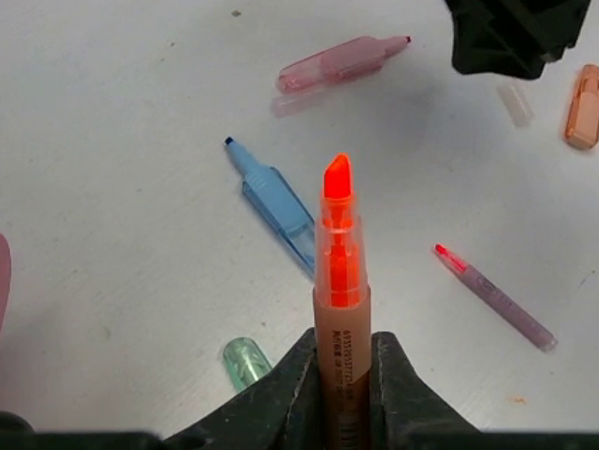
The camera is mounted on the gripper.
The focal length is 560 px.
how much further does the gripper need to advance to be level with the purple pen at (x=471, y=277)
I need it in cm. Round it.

16 centimeters.

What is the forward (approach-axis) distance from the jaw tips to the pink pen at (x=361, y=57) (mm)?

310 millimeters.

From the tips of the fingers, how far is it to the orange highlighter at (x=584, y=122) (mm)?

374 millimeters.

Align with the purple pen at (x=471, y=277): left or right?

Right.

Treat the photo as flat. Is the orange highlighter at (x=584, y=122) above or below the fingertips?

Above.

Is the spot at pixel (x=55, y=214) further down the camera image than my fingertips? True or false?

False.

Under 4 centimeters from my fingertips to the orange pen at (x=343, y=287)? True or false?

False.

